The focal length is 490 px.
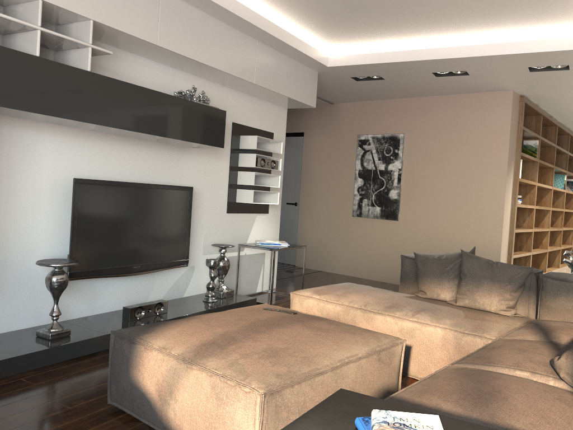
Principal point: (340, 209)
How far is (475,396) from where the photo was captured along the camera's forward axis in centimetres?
171

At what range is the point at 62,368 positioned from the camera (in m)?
2.86

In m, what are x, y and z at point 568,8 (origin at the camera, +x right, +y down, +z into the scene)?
(1.77, -1.56, 3.82)

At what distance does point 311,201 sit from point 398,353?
514cm

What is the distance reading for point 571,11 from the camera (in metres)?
3.88

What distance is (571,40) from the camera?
4217mm

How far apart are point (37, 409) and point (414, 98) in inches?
213

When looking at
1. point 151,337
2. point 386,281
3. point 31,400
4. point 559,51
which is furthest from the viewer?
point 386,281

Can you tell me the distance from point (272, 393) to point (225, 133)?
3.43 metres

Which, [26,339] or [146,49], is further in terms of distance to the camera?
[146,49]

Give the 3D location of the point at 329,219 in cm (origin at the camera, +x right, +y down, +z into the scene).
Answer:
(-16, 13, 731)

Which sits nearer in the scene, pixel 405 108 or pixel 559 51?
pixel 559 51

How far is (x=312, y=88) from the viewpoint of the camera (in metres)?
5.45

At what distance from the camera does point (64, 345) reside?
2.94 meters

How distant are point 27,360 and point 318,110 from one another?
547 centimetres

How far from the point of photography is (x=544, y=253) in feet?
24.8

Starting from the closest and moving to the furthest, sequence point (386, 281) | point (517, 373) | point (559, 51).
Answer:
point (517, 373), point (559, 51), point (386, 281)

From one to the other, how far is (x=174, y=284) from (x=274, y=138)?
2.01 metres

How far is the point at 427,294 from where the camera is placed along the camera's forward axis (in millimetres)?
3497

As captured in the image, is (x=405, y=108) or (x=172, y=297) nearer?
(x=172, y=297)

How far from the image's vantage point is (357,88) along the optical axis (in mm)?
6236

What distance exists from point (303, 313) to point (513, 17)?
300cm

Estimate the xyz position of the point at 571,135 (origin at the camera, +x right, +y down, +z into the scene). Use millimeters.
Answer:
(3870, -1254, 8246)
